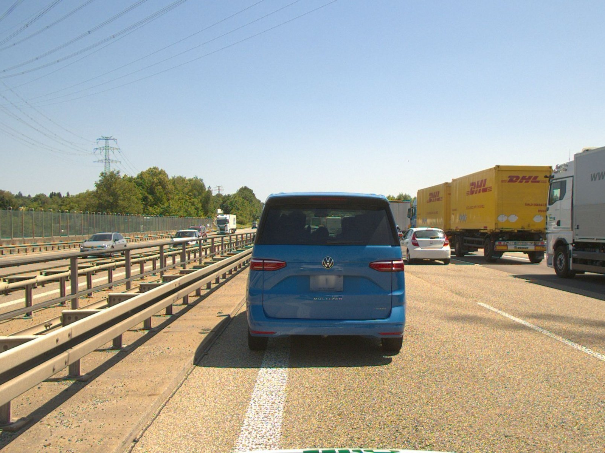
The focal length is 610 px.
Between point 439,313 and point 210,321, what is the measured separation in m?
4.04

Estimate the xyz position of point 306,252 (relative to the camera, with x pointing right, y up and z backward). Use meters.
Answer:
(0.04, -0.28, -6.77)

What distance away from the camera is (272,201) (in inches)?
271

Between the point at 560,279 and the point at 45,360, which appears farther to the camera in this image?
the point at 560,279

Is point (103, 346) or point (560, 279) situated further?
point (560, 279)

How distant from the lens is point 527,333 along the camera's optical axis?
875 cm

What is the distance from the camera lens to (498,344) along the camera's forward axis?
7881 mm

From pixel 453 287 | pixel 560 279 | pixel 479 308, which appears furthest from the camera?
pixel 560 279

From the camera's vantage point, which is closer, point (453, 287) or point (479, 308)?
point (479, 308)

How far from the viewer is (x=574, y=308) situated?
1146 cm

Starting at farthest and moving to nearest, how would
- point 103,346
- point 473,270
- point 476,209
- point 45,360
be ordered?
point 476,209, point 473,270, point 103,346, point 45,360

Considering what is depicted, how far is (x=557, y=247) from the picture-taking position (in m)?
19.5

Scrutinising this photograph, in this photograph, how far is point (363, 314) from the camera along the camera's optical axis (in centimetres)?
676

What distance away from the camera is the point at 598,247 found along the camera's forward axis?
1715 cm

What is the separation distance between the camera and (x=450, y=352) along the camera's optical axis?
732cm

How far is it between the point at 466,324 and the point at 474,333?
77 cm

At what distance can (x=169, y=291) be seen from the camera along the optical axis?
7.93 meters

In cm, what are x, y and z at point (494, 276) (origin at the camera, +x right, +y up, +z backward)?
(601, -148, -1895)

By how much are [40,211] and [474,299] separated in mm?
51594

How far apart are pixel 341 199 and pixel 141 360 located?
2734 mm

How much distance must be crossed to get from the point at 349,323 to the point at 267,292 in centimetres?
97

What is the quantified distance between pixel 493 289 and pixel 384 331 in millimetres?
8923

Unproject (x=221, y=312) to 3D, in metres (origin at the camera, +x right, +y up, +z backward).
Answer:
(-1.34, -1.36, -10.17)
